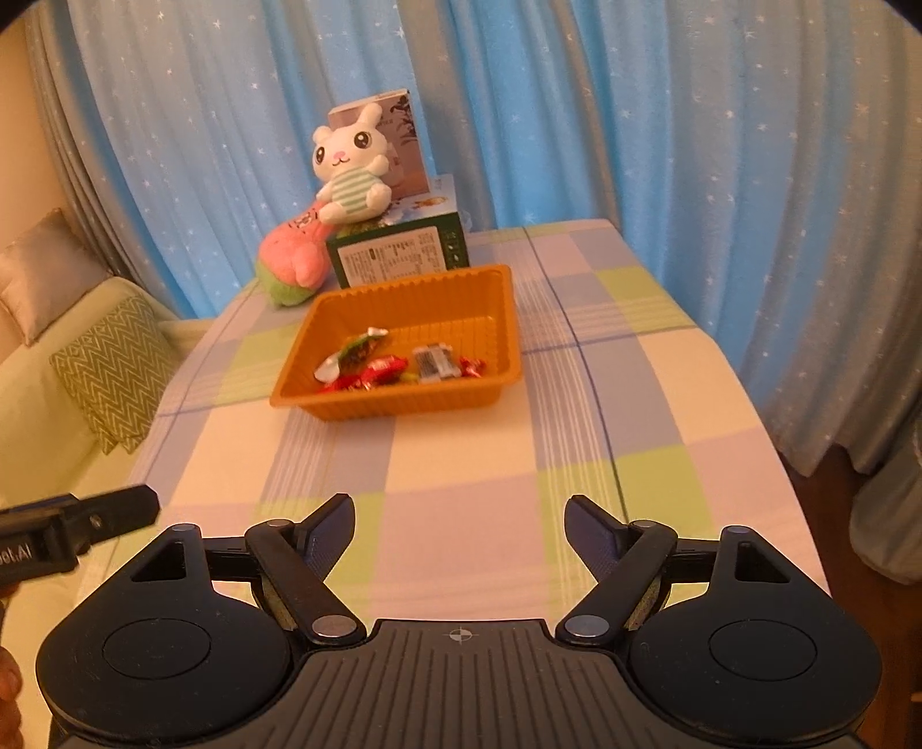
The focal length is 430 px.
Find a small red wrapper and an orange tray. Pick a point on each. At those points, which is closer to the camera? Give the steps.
Small red wrapper: pixel (382, 370), depth ≈ 47.7 cm
Orange tray: pixel (465, 307), depth ≈ 56.6 cm
Depths: 47.7 < 56.6
Answer: small red wrapper
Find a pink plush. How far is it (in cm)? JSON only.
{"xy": [293, 250], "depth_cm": 66.5}
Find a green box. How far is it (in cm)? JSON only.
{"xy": [418, 238], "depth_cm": 59.4}
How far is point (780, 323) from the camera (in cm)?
86.3
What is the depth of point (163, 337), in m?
1.205
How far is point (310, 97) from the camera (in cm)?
77.4
